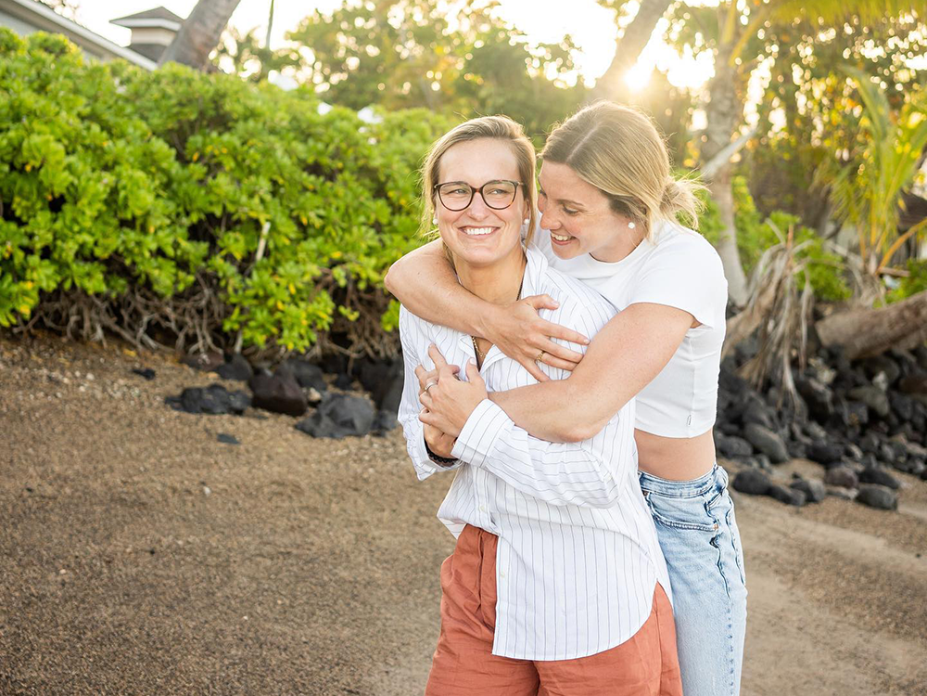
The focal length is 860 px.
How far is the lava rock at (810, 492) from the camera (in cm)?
674.6
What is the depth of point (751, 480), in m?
6.617
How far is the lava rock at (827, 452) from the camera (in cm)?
808.6
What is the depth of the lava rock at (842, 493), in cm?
712.1
